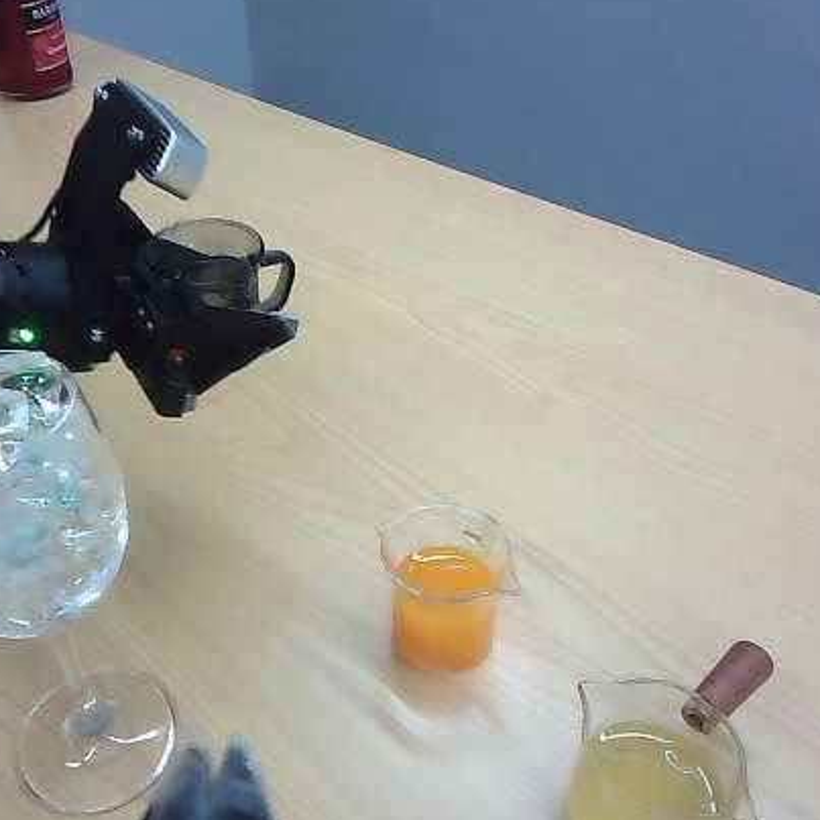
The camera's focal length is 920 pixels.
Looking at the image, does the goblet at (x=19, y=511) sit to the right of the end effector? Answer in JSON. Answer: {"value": false}
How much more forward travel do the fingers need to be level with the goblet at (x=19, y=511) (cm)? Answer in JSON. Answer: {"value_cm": 18.0}
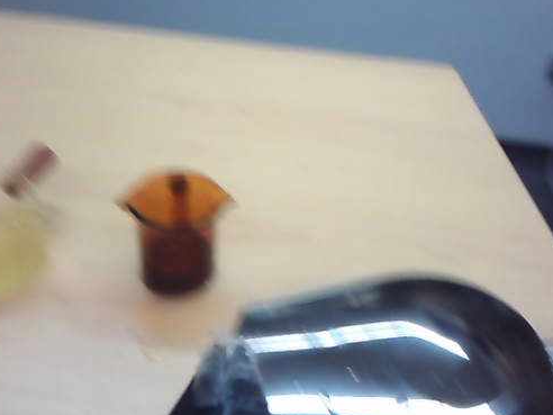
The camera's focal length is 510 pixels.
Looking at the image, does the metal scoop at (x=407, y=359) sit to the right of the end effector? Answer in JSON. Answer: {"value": true}
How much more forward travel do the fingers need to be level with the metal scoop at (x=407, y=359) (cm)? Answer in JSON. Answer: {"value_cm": 12.8}
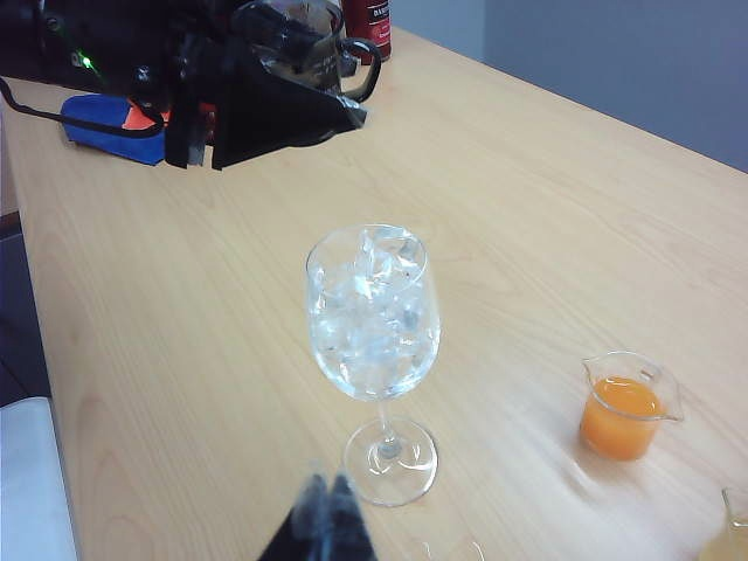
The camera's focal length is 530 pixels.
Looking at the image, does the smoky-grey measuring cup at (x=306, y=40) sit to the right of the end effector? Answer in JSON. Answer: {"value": false}
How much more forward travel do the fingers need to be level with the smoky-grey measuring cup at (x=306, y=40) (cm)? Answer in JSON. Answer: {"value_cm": 25.1}
